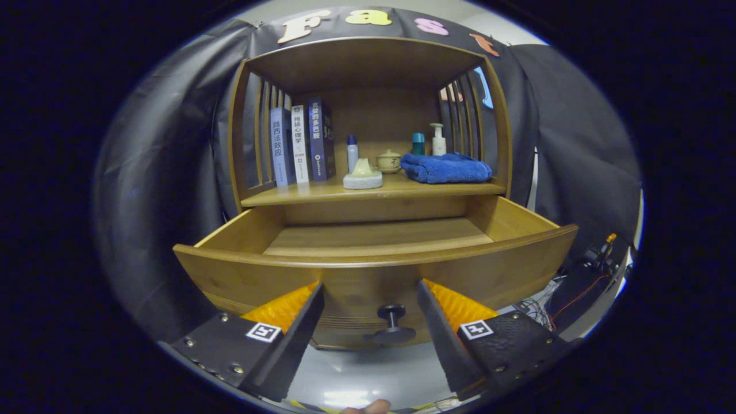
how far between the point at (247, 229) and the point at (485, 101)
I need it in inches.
39.6 inches.

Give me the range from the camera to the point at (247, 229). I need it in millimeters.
294 millimeters.

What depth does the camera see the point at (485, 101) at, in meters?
0.584 meters.

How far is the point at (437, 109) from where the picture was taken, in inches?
21.9 inches.

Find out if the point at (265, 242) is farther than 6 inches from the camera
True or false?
True.

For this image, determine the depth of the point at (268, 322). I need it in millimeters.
77 millimeters.

